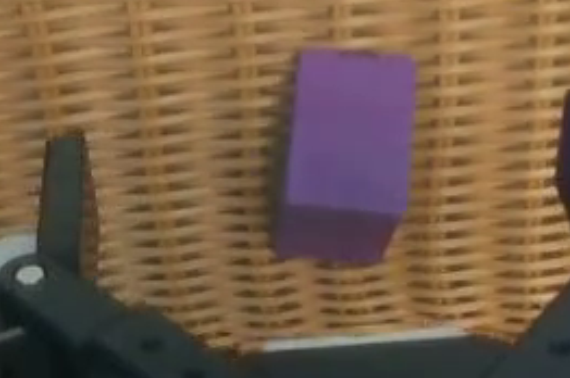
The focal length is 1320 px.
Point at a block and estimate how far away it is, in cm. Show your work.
Location: (344, 155)
Edges: (334, 260), (353, 50)
Size in pixels = √((353 − 334)² + (260 − 50)²) = 211 px
True size ≈ 5.8 cm
Distance = focal length × true size ÷ size in pixels = 1320 × 5.8 ÷ 211 = 36.3 cm
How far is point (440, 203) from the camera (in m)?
0.36
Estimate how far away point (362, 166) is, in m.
0.33
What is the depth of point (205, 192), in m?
0.36
